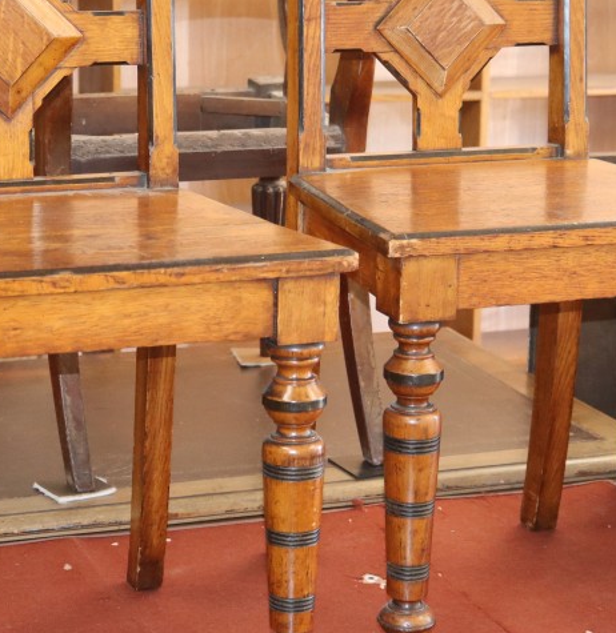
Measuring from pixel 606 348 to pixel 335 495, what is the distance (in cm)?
71

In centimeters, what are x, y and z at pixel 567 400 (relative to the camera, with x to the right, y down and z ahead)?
(35, 11, 218)

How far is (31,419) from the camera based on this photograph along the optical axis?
2749mm

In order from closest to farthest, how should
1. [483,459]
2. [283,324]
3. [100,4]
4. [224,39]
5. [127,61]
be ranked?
1. [283,324]
2. [127,61]
3. [483,459]
4. [100,4]
5. [224,39]

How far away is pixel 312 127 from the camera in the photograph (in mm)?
2026

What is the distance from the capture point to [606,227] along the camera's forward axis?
1.72 meters

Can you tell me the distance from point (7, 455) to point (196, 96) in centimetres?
78

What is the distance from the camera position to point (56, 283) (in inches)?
59.6

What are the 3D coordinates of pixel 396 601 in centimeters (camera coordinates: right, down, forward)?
(10, 31, 176)

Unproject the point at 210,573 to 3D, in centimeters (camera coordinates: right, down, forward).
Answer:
(-13, 34, 215)

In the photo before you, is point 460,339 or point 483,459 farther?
point 460,339

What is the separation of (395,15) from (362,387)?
0.67 m

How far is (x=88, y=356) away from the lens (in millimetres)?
3193

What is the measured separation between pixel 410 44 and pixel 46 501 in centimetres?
87

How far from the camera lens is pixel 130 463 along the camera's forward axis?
2.54 metres

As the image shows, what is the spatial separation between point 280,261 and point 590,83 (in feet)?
7.97

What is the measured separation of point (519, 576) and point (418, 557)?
1.41ft

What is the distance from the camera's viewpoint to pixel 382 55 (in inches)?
81.8

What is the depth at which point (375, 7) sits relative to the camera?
2.06m

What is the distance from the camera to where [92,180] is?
1.97m

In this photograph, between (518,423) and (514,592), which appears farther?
(518,423)

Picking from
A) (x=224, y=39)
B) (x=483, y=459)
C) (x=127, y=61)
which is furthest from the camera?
(x=224, y=39)

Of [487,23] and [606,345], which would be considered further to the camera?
[606,345]
